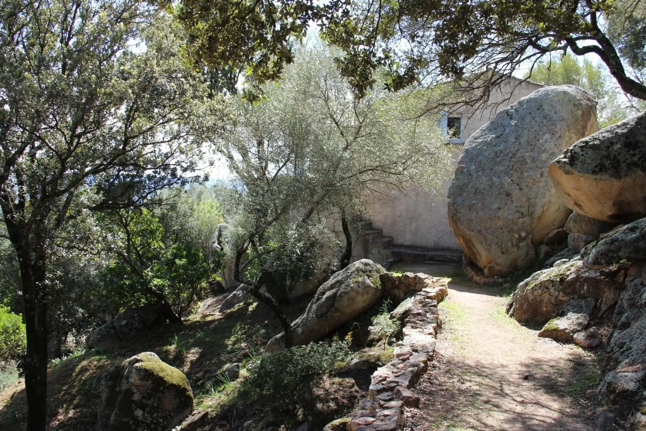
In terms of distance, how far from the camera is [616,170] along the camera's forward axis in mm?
8330

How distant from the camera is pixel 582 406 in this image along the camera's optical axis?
521 centimetres

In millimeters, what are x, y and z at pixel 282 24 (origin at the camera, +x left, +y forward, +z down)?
(461, 5764, -2173)

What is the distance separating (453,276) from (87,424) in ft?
31.1

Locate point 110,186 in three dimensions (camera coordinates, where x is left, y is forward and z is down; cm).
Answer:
(435, 1039, -59)

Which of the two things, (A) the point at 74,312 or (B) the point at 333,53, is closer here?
(B) the point at 333,53

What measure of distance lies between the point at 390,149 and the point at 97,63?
7.41 meters

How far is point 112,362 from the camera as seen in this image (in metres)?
12.3

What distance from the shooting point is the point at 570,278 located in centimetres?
779

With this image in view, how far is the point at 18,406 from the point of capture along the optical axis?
10.8 meters

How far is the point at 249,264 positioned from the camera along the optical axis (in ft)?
45.6

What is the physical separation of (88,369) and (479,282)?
9.79 meters

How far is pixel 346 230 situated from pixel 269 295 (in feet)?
14.1

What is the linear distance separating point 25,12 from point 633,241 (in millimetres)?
10066

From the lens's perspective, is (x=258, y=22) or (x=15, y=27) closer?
(x=258, y=22)

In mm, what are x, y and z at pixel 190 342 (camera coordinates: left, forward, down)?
(3469, 13330, 3323)

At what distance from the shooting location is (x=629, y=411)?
4.55 metres

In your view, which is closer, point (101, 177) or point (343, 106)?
point (101, 177)

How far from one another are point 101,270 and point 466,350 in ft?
34.7

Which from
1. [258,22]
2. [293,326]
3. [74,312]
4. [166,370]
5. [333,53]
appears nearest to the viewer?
[258,22]

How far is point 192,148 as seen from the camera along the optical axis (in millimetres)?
9815

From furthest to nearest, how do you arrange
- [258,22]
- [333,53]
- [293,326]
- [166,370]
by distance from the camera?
[333,53]
[293,326]
[166,370]
[258,22]

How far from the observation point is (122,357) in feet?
42.4
